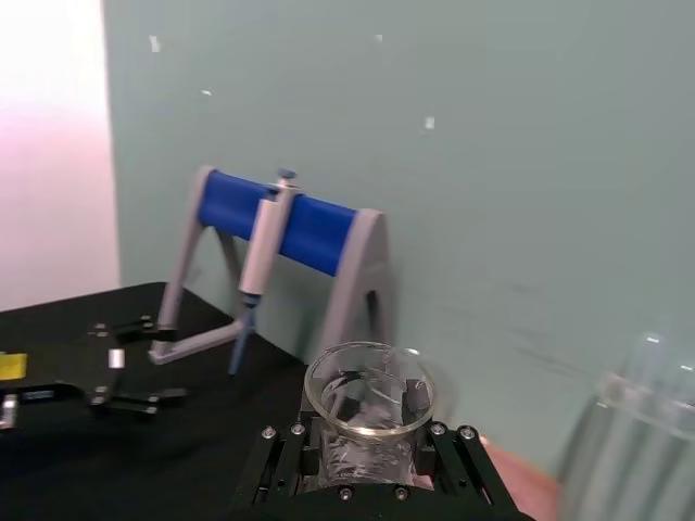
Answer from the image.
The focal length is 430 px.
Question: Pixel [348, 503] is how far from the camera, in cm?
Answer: About 10 cm

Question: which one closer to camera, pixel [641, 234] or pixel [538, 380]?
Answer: Pixel [641, 234]

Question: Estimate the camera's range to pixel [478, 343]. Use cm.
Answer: About 45 cm

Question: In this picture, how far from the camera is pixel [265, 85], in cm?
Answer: About 60 cm

